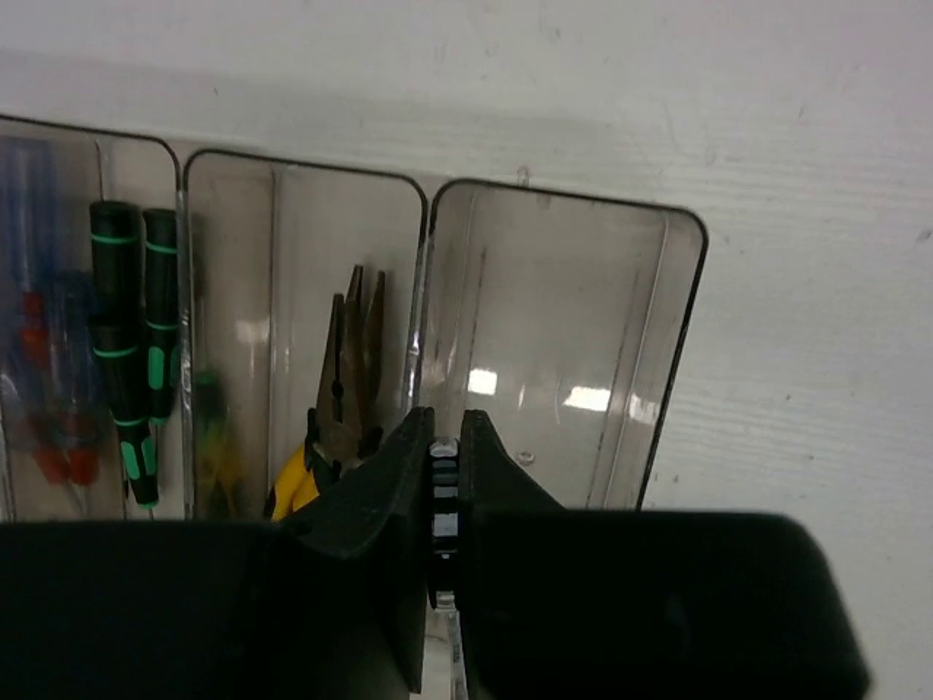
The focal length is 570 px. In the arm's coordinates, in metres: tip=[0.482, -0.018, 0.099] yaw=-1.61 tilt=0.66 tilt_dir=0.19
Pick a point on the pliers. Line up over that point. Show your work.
Pliers: pixel (344, 430)
Where the gripper would land: (492, 349)
Offset right in the picture ≈ -0.054 m
Offset up in the picture ≈ -0.029 m
Picture right, in the arm's axes = (cos(yaw), sin(yaw)) = (cos(-1.61), sin(-1.61)) = (-0.039, -0.999)
Picture up, in the arm's axes = (-sin(yaw), cos(yaw)) = (0.999, -0.039)
Move = offset right × picture right + offset up × picture up = -0.054 × (-0.039, -0.999) + (-0.029) × (0.999, -0.039) = (-0.027, 0.055) m
New position = tip + move = (0.482, -0.018) + (-0.027, 0.055) = (0.455, 0.037) m
Distance to move = √((-0.027)² + 0.055²) = 0.061 m
Lined up before the move (within 0.02 m)? 0.061 ≥ 0.02, so no
